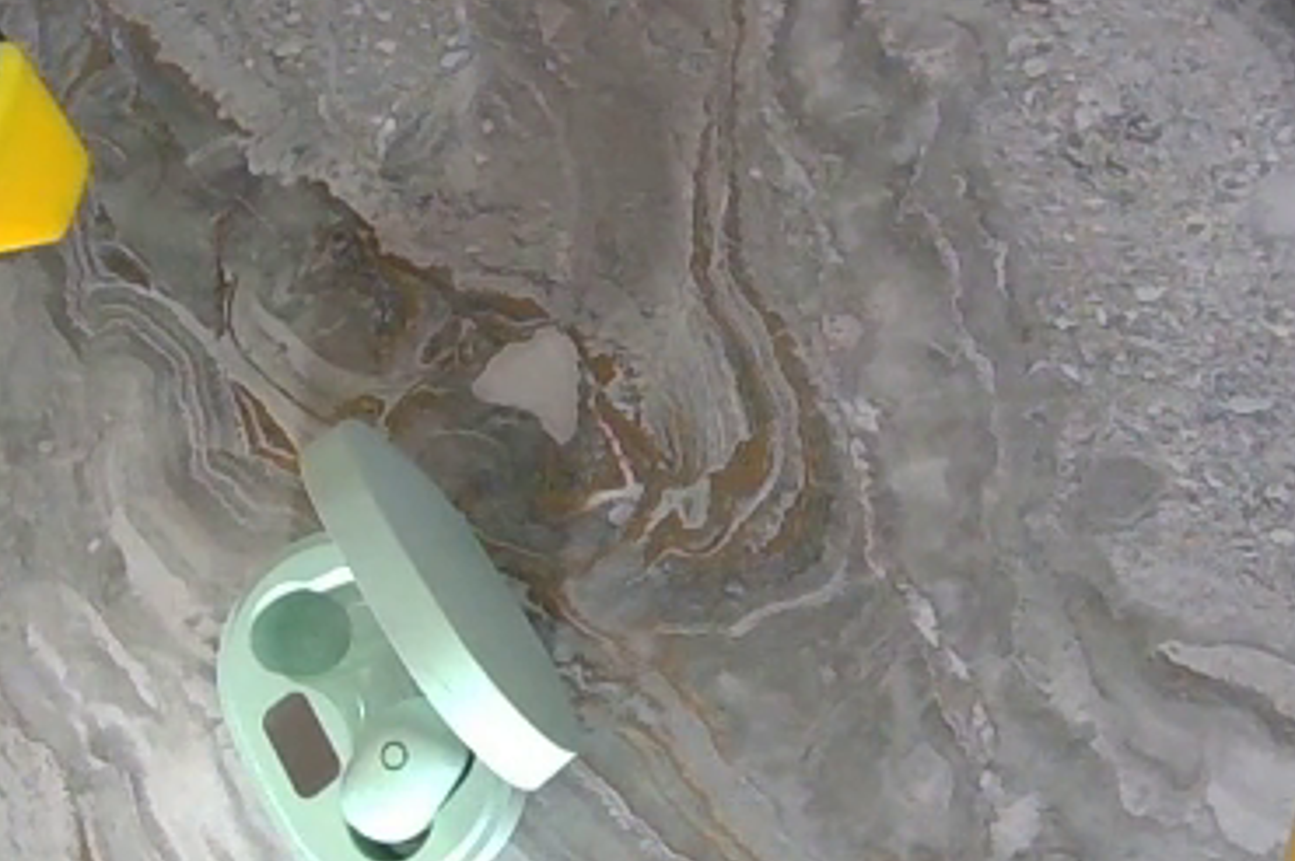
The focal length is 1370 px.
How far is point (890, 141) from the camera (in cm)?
23.9
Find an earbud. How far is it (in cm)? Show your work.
Location: (407, 764)
Opposite edges: (359, 746), (443, 802)
Span in pixels = √((443 - 359)² + (802 - 746)²) = 101 px
Physical span ≈ 1.5 cm
Distance from the camera = focal length · physical span / span in pixels = 1370 · 1.5 / 101 = 20.3 cm
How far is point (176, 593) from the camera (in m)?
0.246
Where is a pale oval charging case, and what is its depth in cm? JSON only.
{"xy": [393, 607], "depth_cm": 17.6}
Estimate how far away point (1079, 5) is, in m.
0.239
